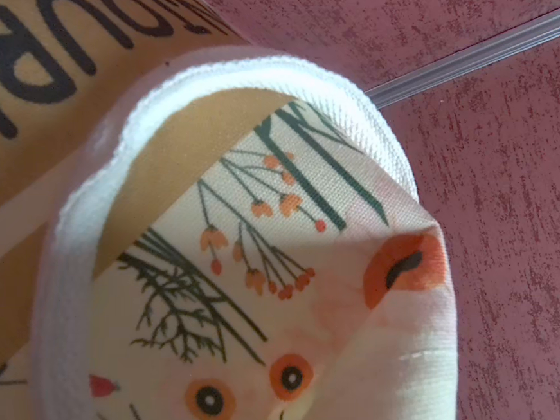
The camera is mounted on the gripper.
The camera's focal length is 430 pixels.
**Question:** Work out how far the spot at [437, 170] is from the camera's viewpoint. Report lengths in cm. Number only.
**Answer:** 87.0

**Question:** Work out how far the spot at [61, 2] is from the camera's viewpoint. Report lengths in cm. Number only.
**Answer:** 13.5

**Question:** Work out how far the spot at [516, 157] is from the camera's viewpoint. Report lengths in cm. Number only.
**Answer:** 80.3

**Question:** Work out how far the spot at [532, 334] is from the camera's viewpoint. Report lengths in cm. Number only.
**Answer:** 76.8

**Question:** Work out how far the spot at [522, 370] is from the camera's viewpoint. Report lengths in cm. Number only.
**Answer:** 77.0

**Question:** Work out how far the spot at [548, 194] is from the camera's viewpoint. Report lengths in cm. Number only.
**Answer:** 77.3

